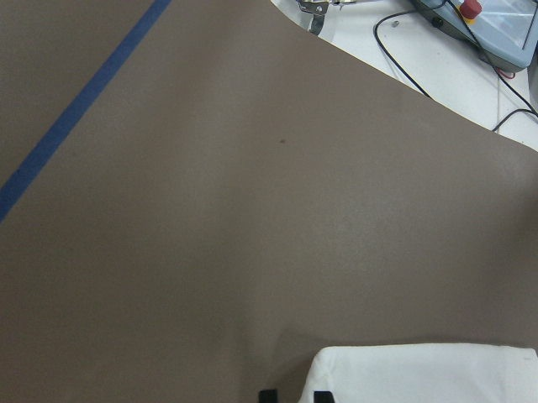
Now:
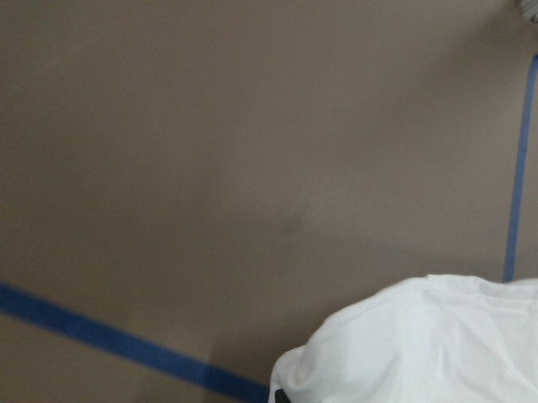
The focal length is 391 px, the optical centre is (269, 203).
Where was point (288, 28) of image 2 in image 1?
[327, 271]
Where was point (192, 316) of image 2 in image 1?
out of view
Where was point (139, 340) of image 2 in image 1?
out of view
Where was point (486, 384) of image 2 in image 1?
out of view
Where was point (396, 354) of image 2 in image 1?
out of view
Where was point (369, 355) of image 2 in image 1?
out of view
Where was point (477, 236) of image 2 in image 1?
out of view
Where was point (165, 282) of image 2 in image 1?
out of view
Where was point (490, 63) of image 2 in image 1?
out of view
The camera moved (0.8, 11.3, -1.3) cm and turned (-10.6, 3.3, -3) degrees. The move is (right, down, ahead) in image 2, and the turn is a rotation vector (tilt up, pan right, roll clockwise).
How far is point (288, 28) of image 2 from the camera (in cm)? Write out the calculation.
In image 1: (327, 271)
Lens distortion: small
Without the rotation = (327, 271) rotated by (10.6, -3.3, 3) degrees = (302, 200)
Disparity in y = 200 - 28 = 172 px
Pixels from centre = 200 - 203 = -3 px
Depth = (focal length × move down - pixels from centre × move ahead) / disparity = (391 × 11.3 - (-3) × (-1.3)) / 172 = (4418.3 - 3.9) / 172 = 4414.4 / 172 = 25.7 cm
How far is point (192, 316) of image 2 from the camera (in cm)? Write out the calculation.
In image 1: out of view, so can't triangulate
Estimated depth ≈ 19.1 cm
